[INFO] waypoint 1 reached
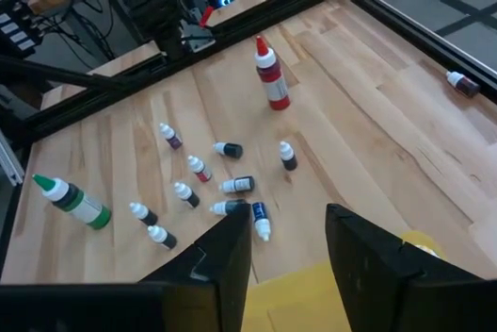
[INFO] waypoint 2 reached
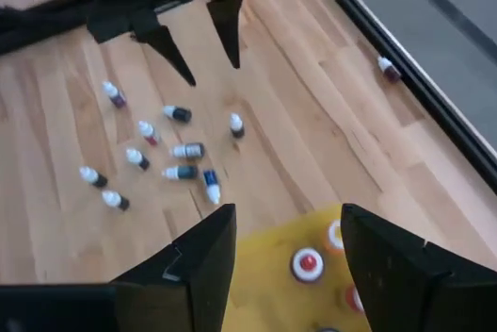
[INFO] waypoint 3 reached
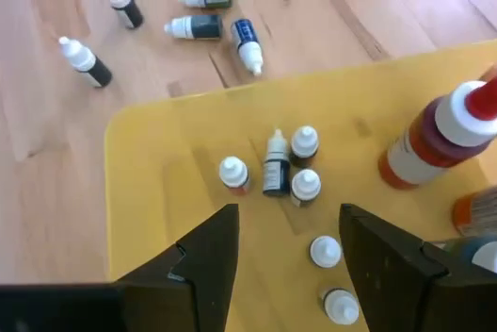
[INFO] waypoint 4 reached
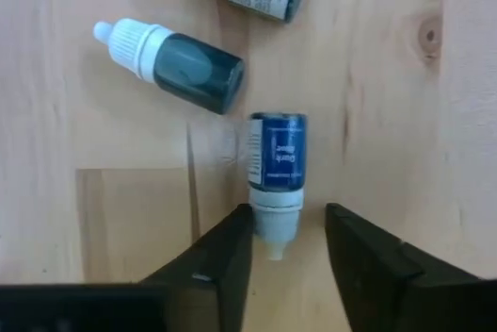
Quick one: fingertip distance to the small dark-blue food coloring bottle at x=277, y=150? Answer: Around 32 mm
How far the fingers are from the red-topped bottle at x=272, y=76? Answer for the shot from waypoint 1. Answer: Around 360 mm
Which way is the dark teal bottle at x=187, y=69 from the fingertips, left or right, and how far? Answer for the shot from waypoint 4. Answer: 33 mm to the left
